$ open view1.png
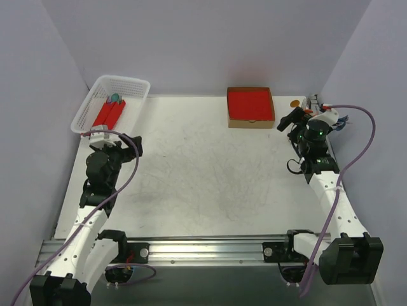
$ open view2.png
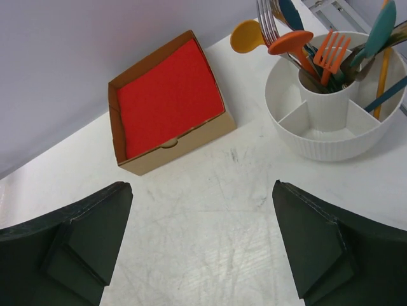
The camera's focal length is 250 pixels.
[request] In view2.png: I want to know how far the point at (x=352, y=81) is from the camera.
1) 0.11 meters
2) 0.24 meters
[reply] 2) 0.24 meters
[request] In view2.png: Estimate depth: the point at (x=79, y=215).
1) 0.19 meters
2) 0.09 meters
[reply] 2) 0.09 meters
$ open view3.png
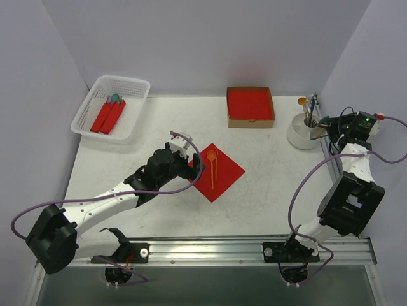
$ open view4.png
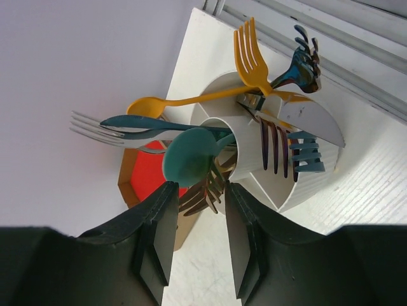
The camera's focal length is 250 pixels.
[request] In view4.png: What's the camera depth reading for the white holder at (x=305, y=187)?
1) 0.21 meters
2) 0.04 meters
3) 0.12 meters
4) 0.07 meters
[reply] 1) 0.21 meters
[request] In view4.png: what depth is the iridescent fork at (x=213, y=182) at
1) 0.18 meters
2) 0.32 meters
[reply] 1) 0.18 meters
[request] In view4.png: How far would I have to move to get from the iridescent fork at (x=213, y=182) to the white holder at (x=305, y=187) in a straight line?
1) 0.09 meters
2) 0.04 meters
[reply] 1) 0.09 meters
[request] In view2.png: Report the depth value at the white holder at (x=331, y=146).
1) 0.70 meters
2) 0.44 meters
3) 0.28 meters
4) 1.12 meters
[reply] 3) 0.28 meters
